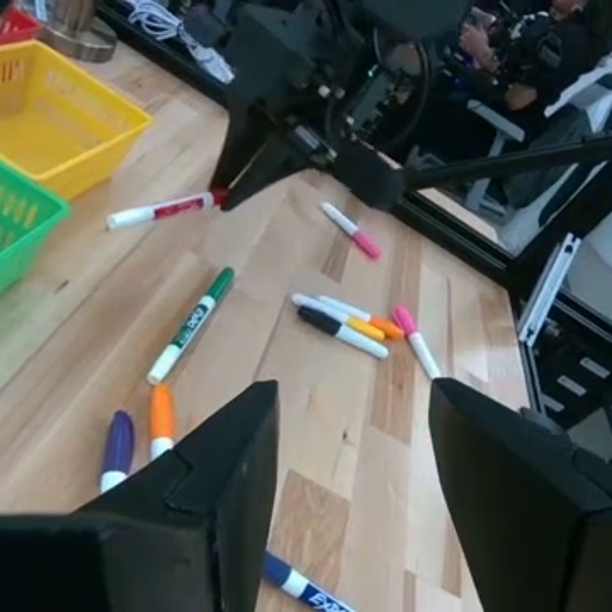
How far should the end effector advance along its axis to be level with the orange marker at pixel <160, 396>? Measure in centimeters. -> 18.9
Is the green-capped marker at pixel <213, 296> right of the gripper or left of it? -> left
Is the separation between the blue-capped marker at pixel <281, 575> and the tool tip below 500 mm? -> yep
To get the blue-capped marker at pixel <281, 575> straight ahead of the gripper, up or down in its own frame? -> down
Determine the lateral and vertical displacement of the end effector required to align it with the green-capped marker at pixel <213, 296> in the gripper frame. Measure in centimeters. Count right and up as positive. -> (-8.2, -7.4)
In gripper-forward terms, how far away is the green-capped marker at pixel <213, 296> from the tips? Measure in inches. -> 11.4
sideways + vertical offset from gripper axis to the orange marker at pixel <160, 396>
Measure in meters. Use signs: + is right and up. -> (-0.098, -0.102)
